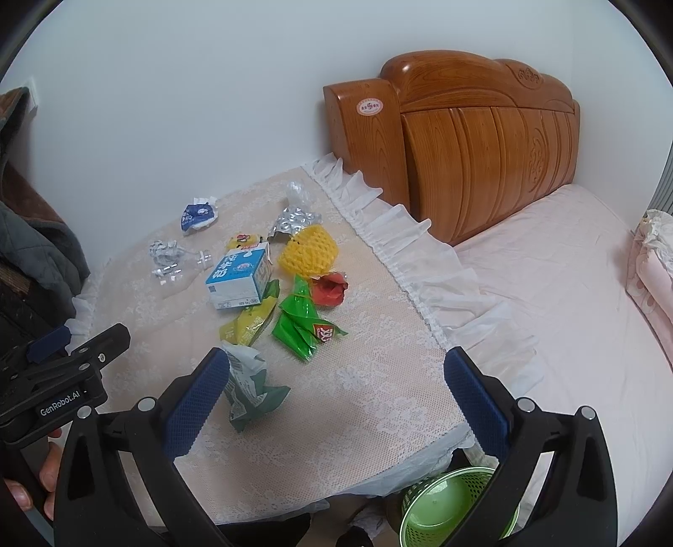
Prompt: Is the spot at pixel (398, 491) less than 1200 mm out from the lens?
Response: yes

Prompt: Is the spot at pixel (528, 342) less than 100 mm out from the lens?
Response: no

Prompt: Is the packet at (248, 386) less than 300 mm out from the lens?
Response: yes

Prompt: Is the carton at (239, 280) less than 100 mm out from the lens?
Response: no

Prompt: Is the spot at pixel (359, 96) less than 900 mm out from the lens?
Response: yes

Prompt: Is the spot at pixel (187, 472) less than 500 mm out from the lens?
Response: yes

